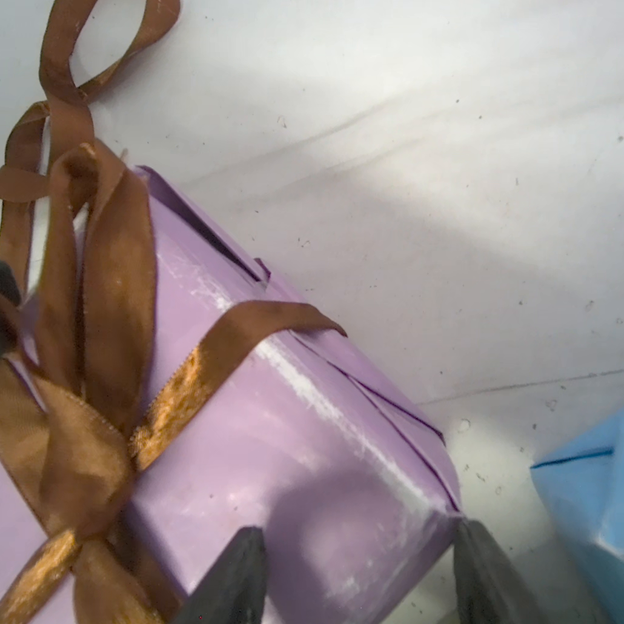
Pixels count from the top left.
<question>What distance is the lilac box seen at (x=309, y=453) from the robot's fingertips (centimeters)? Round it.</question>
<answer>2 centimeters.</answer>
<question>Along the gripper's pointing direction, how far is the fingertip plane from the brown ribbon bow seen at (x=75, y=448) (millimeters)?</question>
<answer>16 millimeters.</answer>
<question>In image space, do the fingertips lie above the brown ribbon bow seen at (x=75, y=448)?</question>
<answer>No.</answer>
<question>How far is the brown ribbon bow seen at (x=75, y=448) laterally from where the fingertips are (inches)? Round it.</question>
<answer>Left 3 inches.</answer>
